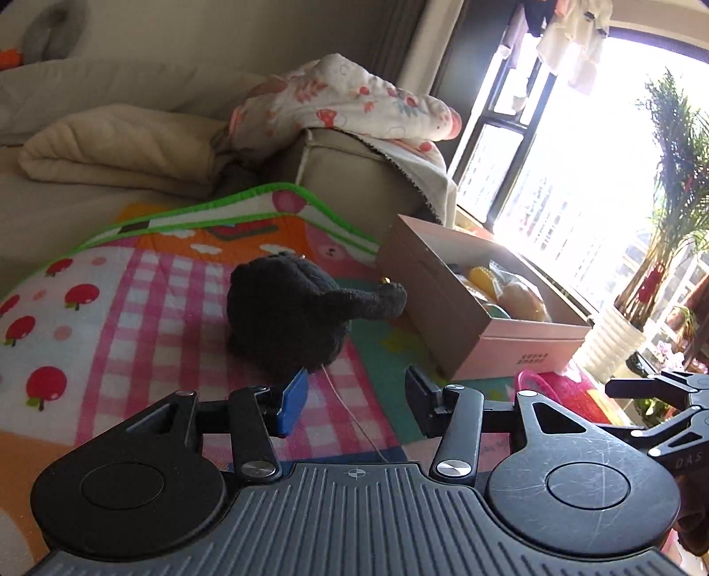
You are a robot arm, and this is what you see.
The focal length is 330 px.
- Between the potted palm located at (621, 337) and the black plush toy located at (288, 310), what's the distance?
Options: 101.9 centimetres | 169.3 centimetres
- 169.3 centimetres
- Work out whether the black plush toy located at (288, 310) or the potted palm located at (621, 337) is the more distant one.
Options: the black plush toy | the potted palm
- the potted palm
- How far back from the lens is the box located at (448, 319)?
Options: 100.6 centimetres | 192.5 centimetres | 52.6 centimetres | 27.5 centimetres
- 27.5 centimetres
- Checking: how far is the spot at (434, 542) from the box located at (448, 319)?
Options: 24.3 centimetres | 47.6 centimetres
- 24.3 centimetres
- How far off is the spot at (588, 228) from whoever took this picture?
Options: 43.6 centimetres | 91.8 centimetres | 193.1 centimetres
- 193.1 centimetres
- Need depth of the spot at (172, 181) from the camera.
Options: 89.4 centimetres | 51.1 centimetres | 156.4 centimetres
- 51.1 centimetres
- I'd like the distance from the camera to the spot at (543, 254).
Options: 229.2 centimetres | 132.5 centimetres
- 229.2 centimetres
